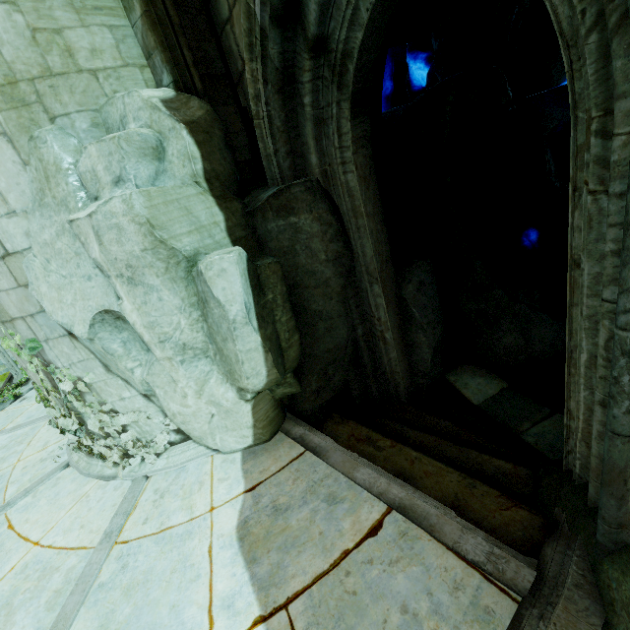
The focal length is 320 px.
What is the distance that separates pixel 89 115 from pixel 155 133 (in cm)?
82

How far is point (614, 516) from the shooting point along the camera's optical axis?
2.08 meters

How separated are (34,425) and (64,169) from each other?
7258 millimetres

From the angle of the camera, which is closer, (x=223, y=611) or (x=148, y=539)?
(x=223, y=611)

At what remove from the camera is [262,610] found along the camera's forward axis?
2.90 meters

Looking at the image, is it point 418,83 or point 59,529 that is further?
point 418,83

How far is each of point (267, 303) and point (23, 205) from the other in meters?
3.02

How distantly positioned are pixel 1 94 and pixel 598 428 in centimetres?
619

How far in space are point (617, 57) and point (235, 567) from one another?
479 centimetres

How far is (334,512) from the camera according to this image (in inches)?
139

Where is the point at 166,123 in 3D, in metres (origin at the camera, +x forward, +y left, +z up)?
(3.52, 1.66, 2.14)

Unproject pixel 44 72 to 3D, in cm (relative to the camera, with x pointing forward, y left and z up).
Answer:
(333, 286, 257)

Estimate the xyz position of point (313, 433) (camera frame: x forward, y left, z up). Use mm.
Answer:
(4738, 22, -1784)

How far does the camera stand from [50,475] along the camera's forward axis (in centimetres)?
561

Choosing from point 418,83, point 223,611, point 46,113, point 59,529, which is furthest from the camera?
point 418,83

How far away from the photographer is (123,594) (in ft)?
11.2

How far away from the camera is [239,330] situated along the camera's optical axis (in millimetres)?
3525

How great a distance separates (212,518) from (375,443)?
2292mm

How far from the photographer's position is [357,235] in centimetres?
427

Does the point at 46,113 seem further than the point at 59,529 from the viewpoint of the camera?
No

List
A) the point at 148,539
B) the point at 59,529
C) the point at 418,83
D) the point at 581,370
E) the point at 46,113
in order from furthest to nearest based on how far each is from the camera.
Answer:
1. the point at 418,83
2. the point at 59,529
3. the point at 148,539
4. the point at 46,113
5. the point at 581,370

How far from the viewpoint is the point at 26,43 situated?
3230mm

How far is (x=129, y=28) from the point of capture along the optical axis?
366 centimetres
